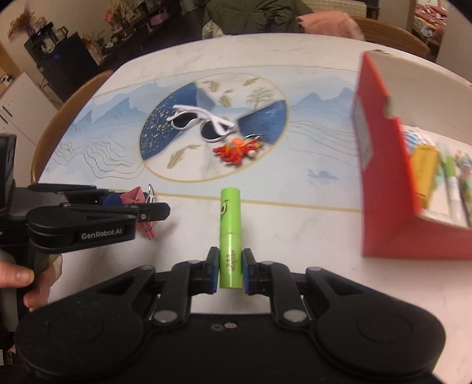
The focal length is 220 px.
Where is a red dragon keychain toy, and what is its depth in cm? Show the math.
Position in the image: (232, 152)
Endpoints: (220, 158), (262, 139)
Span in the image = √((262 - 220)² + (158 - 139)²) = 46 px
True span ≈ 6.2 cm
Depth = focal length · true span / span in the image = 220 · 6.2 / 46 = 29.7 cm
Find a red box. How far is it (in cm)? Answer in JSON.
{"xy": [398, 91], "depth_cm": 20.4}
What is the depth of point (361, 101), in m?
0.216
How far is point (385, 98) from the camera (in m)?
0.146
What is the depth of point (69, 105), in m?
0.487
